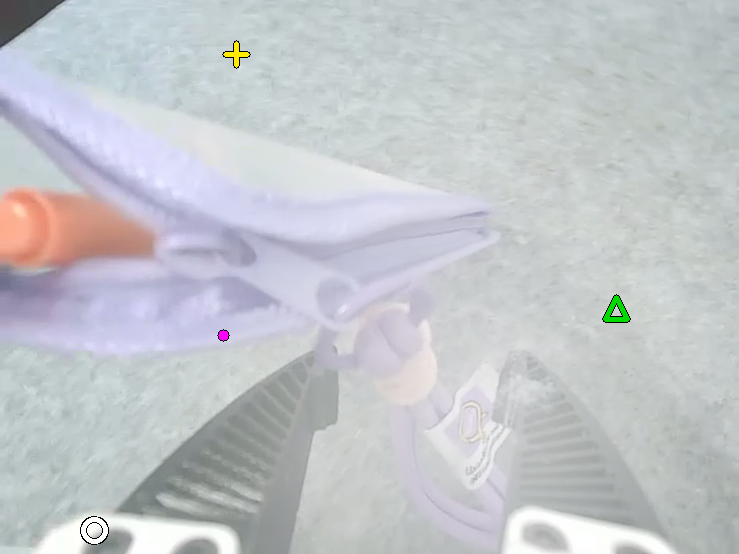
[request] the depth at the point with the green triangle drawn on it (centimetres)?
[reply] 22.3
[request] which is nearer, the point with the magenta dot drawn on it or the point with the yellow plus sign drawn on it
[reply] point with the magenta dot drawn on it
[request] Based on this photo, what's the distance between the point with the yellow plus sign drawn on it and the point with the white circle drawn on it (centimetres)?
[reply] 36.7
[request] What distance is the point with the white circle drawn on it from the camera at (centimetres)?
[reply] 7.0
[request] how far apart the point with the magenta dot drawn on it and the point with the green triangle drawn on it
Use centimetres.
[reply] 18.2
